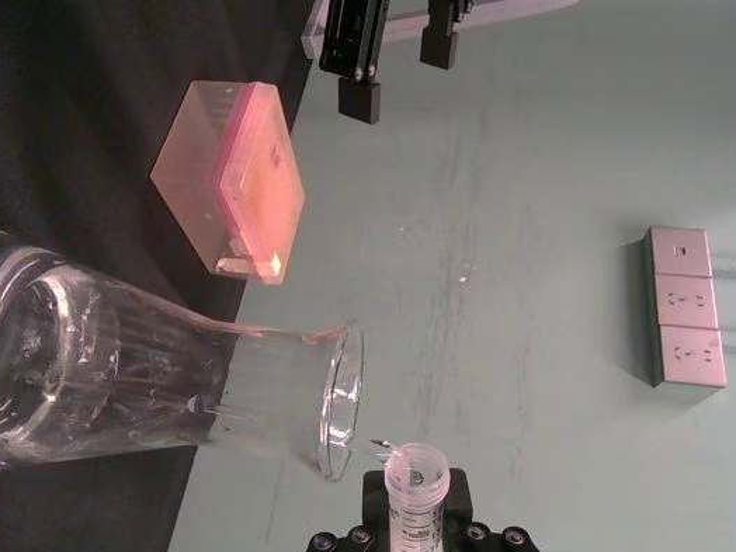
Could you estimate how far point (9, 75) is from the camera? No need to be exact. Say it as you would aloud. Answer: two hundred twenty-three millimetres
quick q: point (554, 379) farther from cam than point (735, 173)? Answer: no
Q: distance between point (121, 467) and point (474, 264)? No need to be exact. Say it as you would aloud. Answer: six hundred nineteen millimetres
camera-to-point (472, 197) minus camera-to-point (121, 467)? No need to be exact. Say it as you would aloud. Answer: five hundred seventy-four millimetres
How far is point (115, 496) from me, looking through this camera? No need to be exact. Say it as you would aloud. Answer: three hundred twenty-four millimetres
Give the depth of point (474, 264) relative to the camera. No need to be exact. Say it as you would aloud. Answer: eight hundred forty-eight millimetres
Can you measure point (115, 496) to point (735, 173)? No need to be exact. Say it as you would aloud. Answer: nine hundred ninety-eight millimetres
